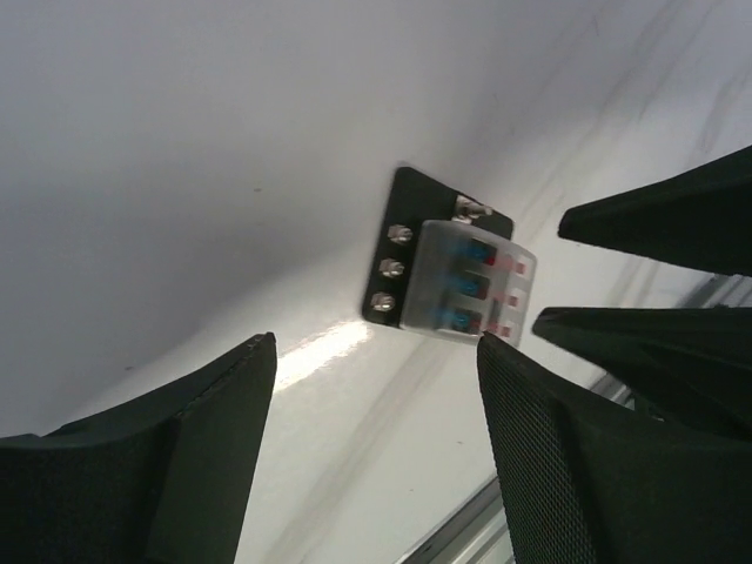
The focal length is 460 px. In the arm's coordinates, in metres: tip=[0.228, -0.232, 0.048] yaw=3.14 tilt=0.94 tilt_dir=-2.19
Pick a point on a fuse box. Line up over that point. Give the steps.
Fuse box: pixel (414, 197)
Going straight down, the gripper lands at: (296, 317)
Error right in the image ≈ 0.060 m
Error up in the image ≈ 0.047 m
Image right, in the arm's axes = (cos(yaw), sin(yaw)) = (cos(3.14), sin(3.14)) = (-1.000, 0.002)
Image up, in the arm's axes = (-sin(yaw), cos(yaw)) = (-0.002, -1.000)
Move = error right × image right + error up × image up = 0.060 × (-1.000, 0.002) + 0.047 × (-0.002, -1.000) = (-0.060, -0.047) m
New position = tip + move = (0.228, -0.232) + (-0.060, -0.047) = (0.168, -0.279) m
Length of the move = √((-0.060)² + (-0.047)²) = 0.076 m
Lined up already (within 0.02 m)? 0.076 ≥ 0.02, so no
